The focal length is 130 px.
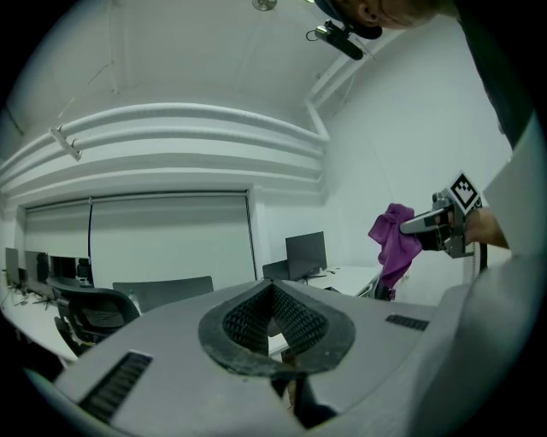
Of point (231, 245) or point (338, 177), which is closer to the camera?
point (231, 245)

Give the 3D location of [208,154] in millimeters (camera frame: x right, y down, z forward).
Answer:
(-578, -561, 1019)

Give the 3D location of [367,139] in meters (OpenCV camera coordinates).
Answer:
(1.127, -0.923, 1.180)

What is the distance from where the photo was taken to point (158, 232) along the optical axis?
3.143ft

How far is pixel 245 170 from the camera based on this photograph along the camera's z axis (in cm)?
128.8

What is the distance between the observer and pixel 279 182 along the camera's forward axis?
57.35 inches

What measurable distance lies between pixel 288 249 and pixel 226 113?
3.520ft

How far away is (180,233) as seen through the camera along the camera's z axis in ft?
3.46

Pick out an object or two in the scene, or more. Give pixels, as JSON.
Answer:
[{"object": "cloth", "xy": [393, 243]}]

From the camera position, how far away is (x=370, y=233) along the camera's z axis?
290 mm

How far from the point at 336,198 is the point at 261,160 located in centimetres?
106.6

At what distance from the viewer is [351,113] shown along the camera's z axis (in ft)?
4.21

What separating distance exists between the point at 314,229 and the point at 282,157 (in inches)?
37.22

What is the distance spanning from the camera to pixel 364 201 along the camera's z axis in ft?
4.27

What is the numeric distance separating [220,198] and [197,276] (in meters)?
0.81

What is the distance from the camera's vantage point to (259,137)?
0.96 meters

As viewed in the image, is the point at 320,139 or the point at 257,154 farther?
the point at 257,154

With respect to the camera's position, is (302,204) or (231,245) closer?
(231,245)
